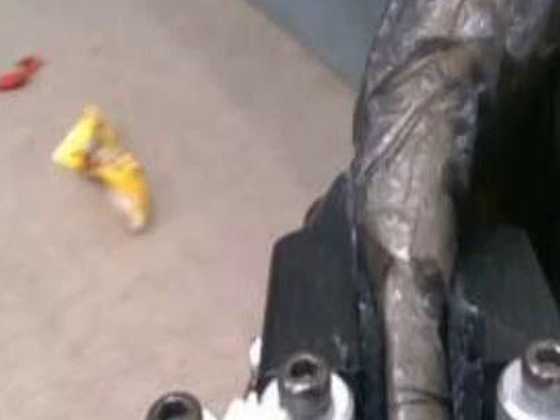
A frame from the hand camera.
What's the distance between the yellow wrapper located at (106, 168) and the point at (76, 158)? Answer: 0.085 metres
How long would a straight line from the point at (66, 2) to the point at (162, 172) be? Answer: 0.424 metres
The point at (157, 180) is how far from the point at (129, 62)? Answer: 0.233 metres
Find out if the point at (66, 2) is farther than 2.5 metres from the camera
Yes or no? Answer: no
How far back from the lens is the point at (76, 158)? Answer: 0.858 metres
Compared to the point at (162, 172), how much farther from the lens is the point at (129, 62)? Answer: 0.165 metres
